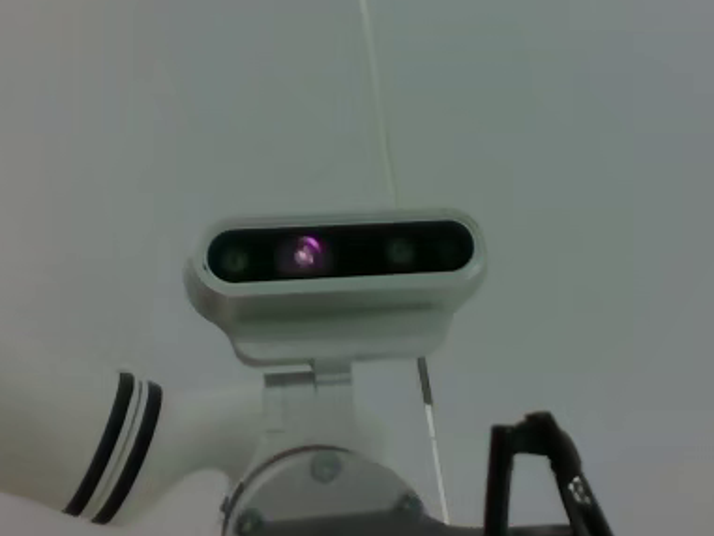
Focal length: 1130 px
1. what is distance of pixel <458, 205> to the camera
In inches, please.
30.7 in
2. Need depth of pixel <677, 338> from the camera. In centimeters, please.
79.5 cm
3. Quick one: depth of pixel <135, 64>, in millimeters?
763 mm
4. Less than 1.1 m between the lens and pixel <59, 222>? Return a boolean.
true
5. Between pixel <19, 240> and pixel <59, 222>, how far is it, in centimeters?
2.8 cm
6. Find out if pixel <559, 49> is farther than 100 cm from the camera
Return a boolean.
false
